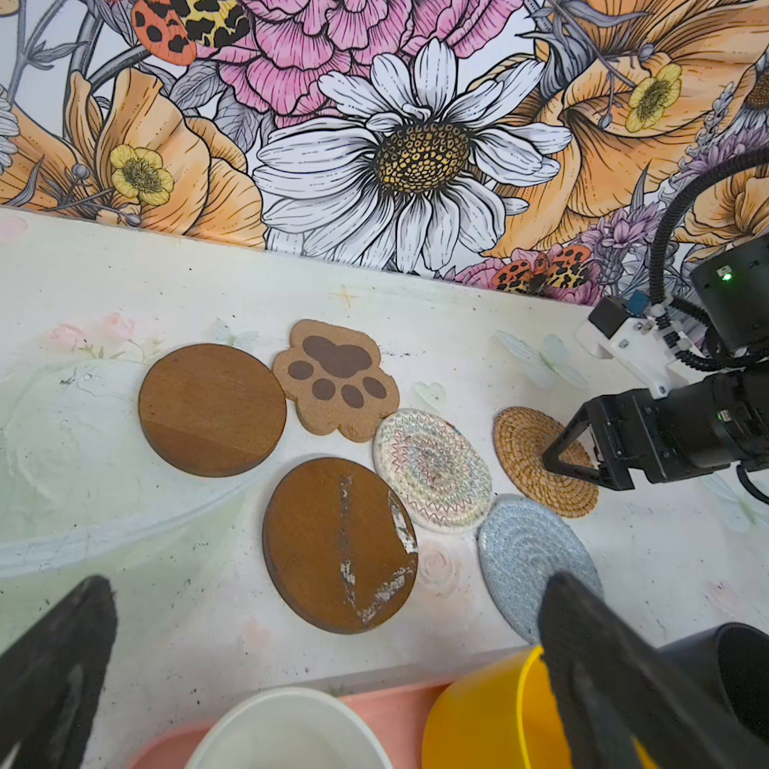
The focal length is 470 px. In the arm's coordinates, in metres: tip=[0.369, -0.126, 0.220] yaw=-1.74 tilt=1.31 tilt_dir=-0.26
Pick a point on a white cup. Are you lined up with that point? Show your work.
White cup: pixel (286, 729)
Spot straight below the gripper: (232, 722)
Error right in the picture ≈ 0.026 m
Error up in the picture ≈ 0.003 m
Picture right, in the arm's axes = (cos(yaw), sin(yaw)) = (cos(-1.74), sin(-1.74)) = (-0.168, -0.986)
Picture up, in the arm's axes = (-sin(yaw), cos(yaw)) = (0.986, -0.168)
Move = error right * picture right + error up * picture up = 0.026 * (-0.168, -0.986) + 0.003 * (0.986, -0.168) = (-0.001, -0.026) m
Target = tip + move = (0.369, -0.126) + (-0.001, -0.026) = (0.368, -0.152) m
Distance to move = sqrt((-0.001)^2 + (-0.026)^2) = 0.026 m
Lined up (within 0.02 m)? 0.026 >= 0.02, so no
